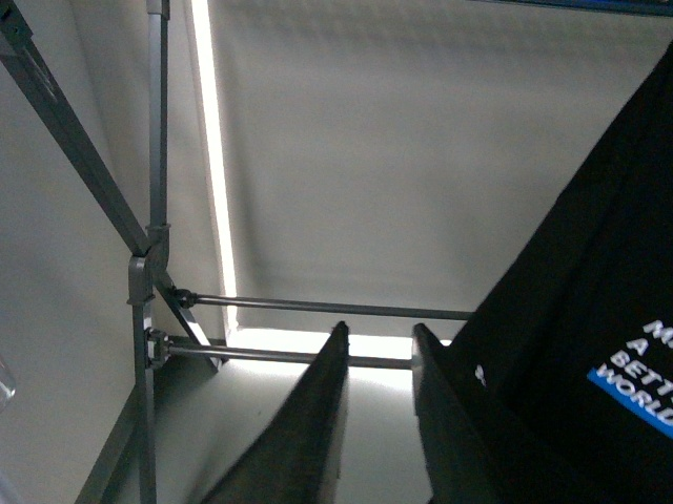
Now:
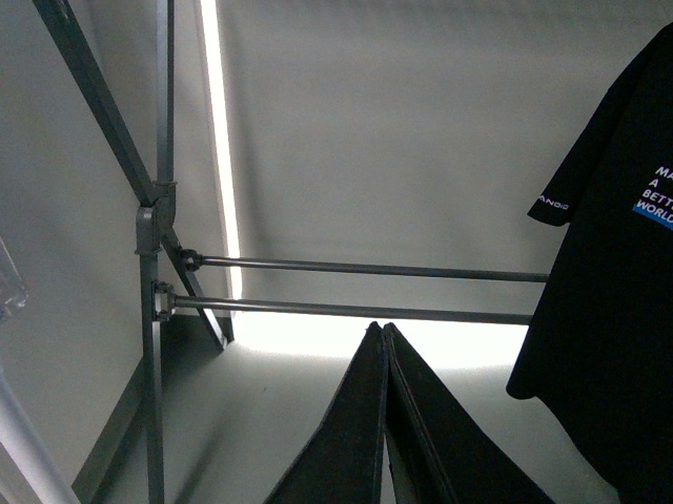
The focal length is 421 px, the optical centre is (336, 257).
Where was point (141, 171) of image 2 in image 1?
[133, 225]
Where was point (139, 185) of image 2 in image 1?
[130, 238]
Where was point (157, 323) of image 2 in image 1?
[150, 370]
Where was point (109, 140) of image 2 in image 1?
[100, 201]
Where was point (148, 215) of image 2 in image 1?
[141, 265]
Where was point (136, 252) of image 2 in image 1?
[128, 302]
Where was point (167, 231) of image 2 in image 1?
[161, 276]
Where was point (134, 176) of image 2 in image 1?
[125, 232]
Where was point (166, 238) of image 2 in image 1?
[160, 282]
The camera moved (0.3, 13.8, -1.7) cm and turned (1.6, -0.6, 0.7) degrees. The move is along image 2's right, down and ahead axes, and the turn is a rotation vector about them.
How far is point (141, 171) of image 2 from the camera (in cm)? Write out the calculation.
In image 1: (133, 225)
Lens distortion: small
Corrected for the turn = (133, 225) rotated by (-1.6, 0.6, -0.7) degrees = (138, 239)
Disparity in y = 239 - 171 = 68 px
Pixels from centre = 239 - 257 = -18 px
Depth = (focal length * move down - pixels from centre * move ahead) / disparity = (421 * 13.8 - (-18) * (-1.7)) / 68 = (5809.8 - 30.6) / 68 = 5779.2 / 68 = 85.0 cm
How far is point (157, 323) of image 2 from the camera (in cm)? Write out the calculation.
In image 1: (150, 370)
Lens distortion: small
Corrected for the turn = (150, 370) rotated by (-1.6, 0.6, -0.7) degrees = (155, 384)
Disparity in y = 384 - 323 = 61 px
Pixels from centre = 384 - 257 = 127 px
Depth = (focal length * move down - pixels from centre * move ahead) / disparity = (421 * 13.8 - 127 * (-1.7)) / 61 = (5809.8 - (-215.9)) / 61 = 6025.7 / 61 = 98.8 cm
